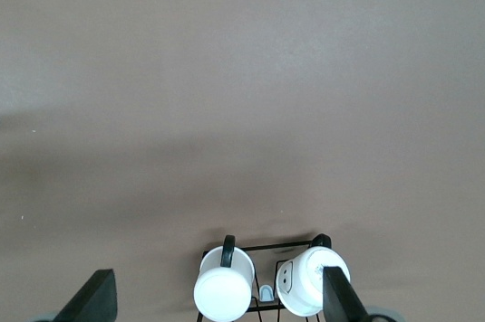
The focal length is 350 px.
Q1. Can you tell how far the cup at pixel <224, 284> is from the camera in millimeters?
A1. 533 mm.

Q2. Is the breadth of the cup at pixel <224, 284> smaller than 34 mm? Answer yes or no.
A2. No.

Q3. Please, the length of the cup at pixel <224, 284> in millimeters?
A3. 121 mm.

